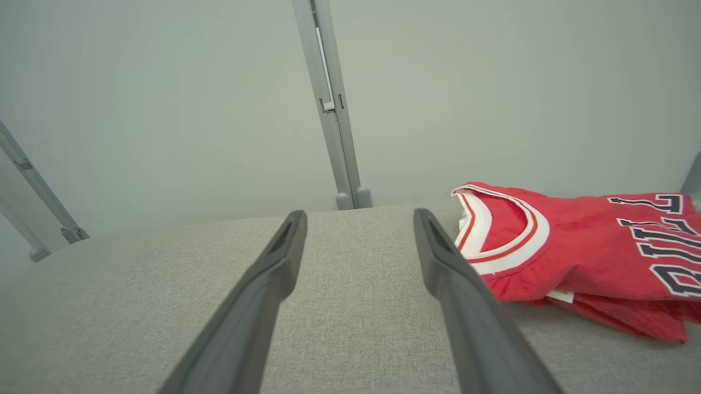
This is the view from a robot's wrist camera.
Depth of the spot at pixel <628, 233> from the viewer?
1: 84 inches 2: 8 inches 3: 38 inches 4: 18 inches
2: 8 inches
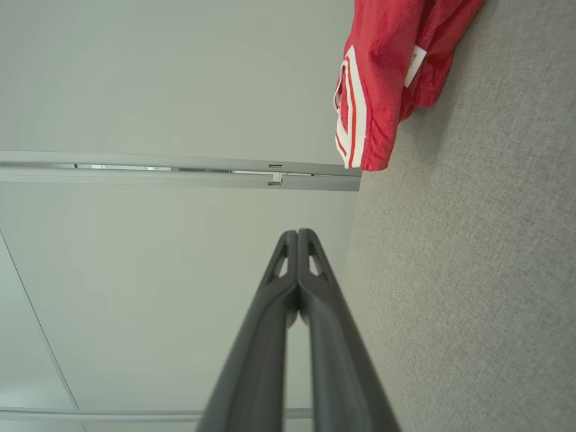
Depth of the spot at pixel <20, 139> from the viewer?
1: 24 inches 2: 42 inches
1: 24 inches
